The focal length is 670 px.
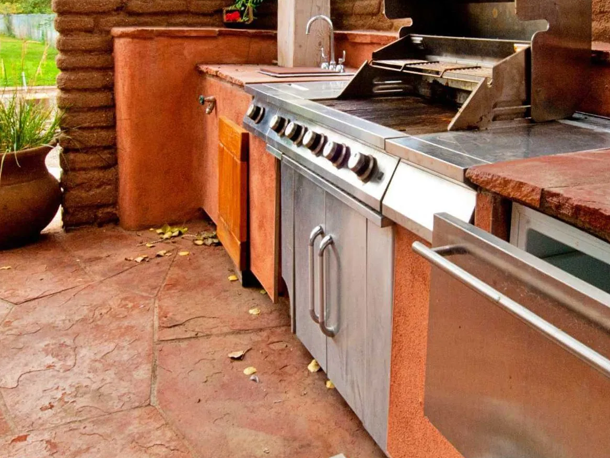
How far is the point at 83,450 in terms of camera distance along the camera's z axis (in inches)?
87.5

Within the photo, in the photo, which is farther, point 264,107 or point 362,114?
point 264,107

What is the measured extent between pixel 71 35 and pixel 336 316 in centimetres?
272

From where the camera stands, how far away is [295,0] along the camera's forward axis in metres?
3.87

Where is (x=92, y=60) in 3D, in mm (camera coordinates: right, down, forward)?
(-1281, -1015, 4066)

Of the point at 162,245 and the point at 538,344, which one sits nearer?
the point at 538,344

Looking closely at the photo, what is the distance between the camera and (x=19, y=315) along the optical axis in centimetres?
316

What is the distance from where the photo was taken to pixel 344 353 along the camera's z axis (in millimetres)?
2258

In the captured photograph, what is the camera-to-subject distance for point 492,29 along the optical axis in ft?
7.80

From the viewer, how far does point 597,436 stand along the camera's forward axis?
958mm

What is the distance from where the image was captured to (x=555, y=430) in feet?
3.46

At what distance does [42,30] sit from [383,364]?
3.62 meters

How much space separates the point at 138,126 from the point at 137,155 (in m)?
0.18

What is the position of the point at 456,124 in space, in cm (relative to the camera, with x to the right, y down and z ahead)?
(42, -29, 186)

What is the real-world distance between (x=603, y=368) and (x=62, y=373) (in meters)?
2.26

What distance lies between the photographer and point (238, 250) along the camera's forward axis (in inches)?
132

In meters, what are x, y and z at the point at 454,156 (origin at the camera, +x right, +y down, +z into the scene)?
(0.35, -0.17, 1.57)

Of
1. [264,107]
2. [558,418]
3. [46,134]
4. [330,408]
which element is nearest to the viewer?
[558,418]

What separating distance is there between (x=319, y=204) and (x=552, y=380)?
4.39ft

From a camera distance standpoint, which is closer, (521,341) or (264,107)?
(521,341)

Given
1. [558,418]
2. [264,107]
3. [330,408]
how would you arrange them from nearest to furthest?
[558,418] → [330,408] → [264,107]

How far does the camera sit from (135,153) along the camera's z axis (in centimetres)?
416

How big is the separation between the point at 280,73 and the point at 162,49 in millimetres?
897
